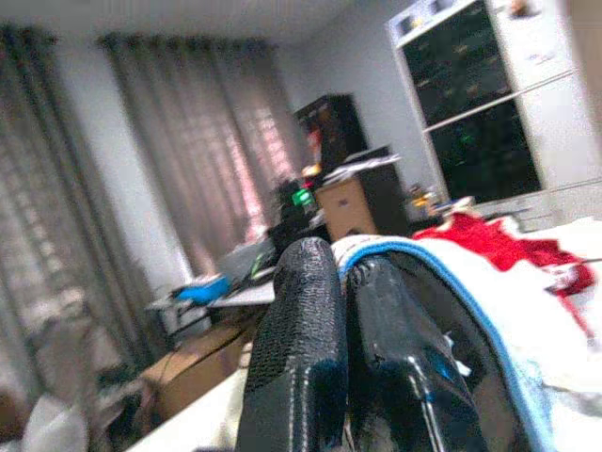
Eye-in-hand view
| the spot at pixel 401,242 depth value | 10.1 centimeters |
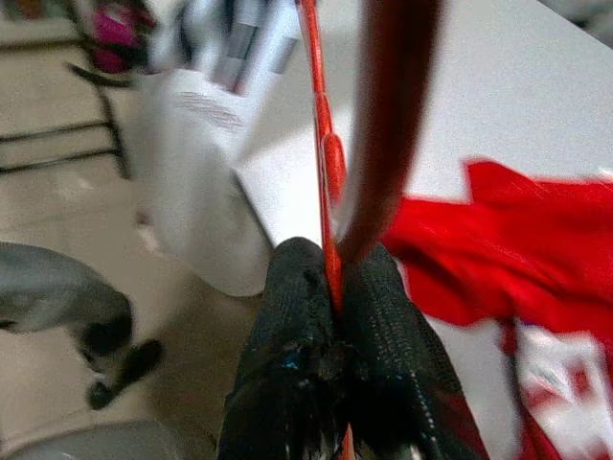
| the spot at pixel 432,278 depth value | 28.9 centimeters |
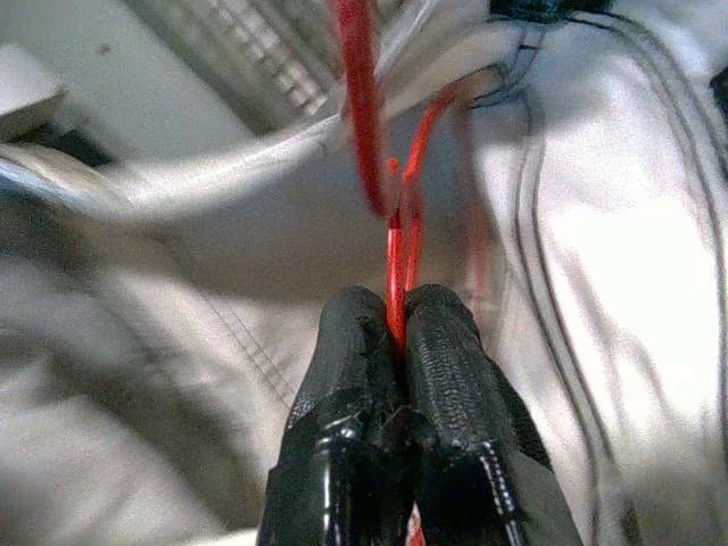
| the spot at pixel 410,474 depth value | 6.3 centimeters |
